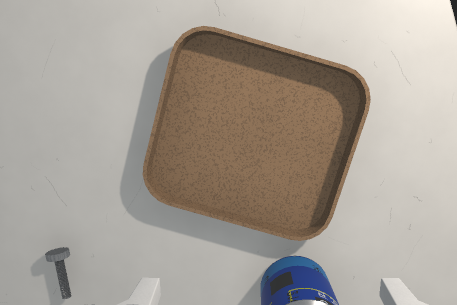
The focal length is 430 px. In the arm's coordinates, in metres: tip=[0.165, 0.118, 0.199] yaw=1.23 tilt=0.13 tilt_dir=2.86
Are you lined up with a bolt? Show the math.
Bolt: at (60, 268)
Going straight down, the gripper lands at: (257, 175)
Gap right in the picture ≈ -0.209 m
Gap up in the picture ≈ -0.098 m
Picture right, in the arm's axes = (cos(yaw), sin(yaw)) = (cos(1.23), sin(1.23)) = (0.334, 0.942)
Picture up, in the arm's axes = (-sin(yaw), cos(yaw)) = (-0.942, 0.334)
Move = gap right × picture right + gap up × picture up = -0.209 × (0.334, 0.942) + (-0.098) × (-0.942, 0.334) = (0.023, -0.230) m
Target = tip + move = (0.165, 0.118) + (0.023, -0.230) = (0.188, -0.112) m
Length of the move = √(0.023² + (-0.230)²) = 0.231 m
Lined up (within 0.02 m)? 0.231 ≥ 0.02, so no
